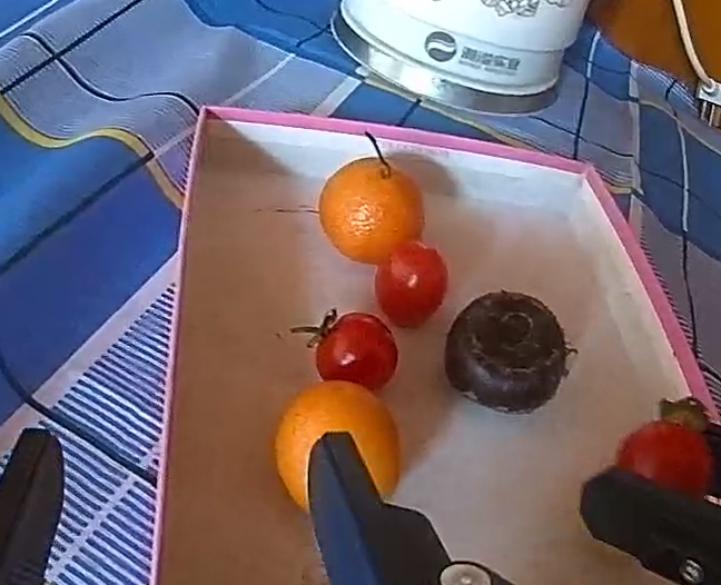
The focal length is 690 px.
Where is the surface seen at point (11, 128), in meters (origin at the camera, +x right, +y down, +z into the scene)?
(-0.151, -0.073, 0.267)

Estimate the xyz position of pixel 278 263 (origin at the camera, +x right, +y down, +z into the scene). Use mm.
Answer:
(-30, -11, 253)

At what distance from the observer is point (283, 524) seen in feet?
0.60

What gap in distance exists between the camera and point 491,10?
345mm

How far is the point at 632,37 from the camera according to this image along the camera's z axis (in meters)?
0.52

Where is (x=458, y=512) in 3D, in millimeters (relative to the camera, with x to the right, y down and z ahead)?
(33, 67, 203)

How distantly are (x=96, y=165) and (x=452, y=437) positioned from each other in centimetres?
16.3

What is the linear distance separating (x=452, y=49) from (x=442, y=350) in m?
0.20

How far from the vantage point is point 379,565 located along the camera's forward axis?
0.09m

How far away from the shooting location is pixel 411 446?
21.4cm

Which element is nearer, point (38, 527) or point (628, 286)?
point (38, 527)

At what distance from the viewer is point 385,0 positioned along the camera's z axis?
0.36 meters

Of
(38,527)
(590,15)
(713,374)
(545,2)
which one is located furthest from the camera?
(590,15)

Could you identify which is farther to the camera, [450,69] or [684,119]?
[684,119]

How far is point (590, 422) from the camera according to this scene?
0.24 meters

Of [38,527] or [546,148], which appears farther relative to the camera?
[546,148]

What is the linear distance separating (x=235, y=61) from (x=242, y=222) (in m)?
0.14

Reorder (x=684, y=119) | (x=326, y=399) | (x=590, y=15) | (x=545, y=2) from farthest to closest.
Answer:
(x=590, y=15), (x=684, y=119), (x=545, y=2), (x=326, y=399)

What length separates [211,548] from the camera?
0.565 ft

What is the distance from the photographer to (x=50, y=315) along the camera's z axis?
0.659 feet

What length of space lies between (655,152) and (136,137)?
1.073 feet

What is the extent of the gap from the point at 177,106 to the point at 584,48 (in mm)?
369

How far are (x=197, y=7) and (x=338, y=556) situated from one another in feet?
1.20
